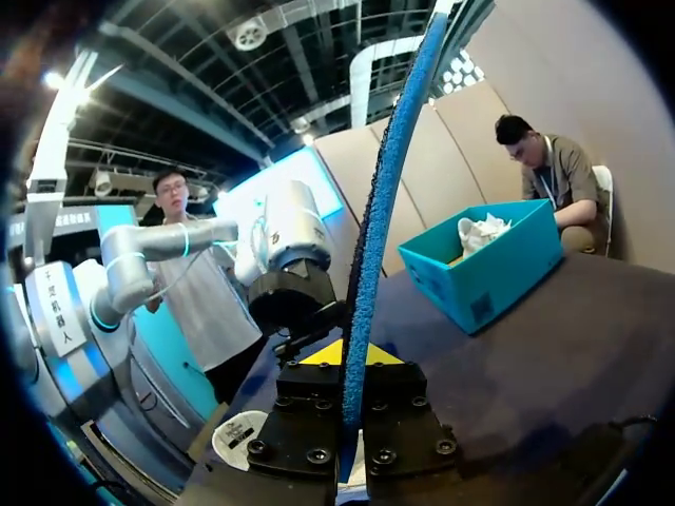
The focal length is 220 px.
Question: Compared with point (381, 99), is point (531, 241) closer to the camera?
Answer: Yes.

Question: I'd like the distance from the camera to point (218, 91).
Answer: About 9.3 ft.

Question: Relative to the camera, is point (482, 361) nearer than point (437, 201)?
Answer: Yes.

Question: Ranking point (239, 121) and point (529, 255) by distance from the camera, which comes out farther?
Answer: Point (239, 121).

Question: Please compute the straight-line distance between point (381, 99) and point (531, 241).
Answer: About 20.9 ft.

